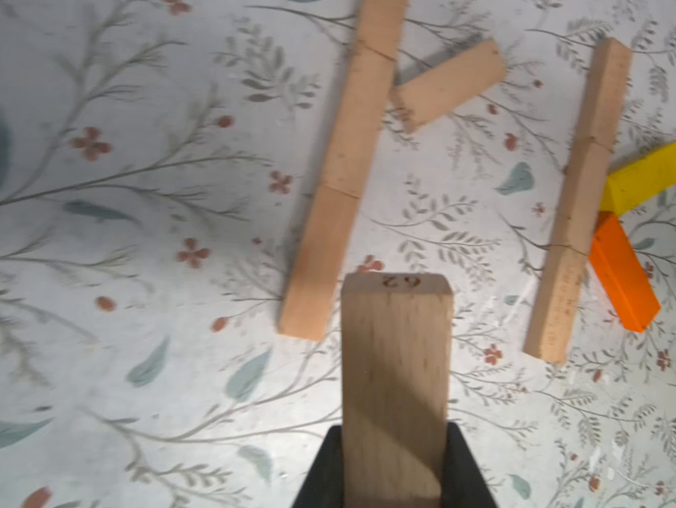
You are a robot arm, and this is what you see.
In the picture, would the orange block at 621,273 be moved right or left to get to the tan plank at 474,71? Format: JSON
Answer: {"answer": "left"}
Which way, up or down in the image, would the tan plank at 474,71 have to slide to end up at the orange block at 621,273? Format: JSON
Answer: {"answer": "down"}
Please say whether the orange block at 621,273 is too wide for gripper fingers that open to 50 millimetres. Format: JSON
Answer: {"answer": false}
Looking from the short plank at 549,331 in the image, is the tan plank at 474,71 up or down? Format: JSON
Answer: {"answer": "up"}
